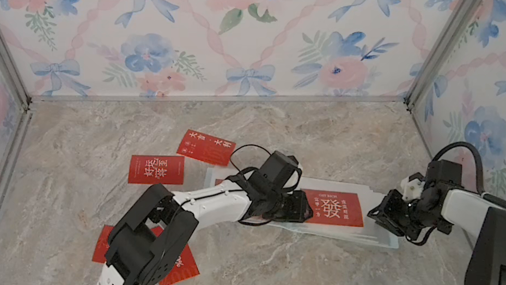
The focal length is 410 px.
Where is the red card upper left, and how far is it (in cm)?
(141, 167), 106.5 cm
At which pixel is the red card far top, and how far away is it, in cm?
(206, 147), 111.4 cm
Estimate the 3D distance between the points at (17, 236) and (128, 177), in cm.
29.6
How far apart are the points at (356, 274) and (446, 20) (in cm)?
69.5
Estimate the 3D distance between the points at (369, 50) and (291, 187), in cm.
53.4
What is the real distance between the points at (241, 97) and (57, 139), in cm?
56.1
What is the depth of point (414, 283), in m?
0.89
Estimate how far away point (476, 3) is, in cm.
98.3
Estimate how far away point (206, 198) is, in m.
0.65
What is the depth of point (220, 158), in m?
1.09
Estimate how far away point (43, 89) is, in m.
1.25
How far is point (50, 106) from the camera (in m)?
1.22
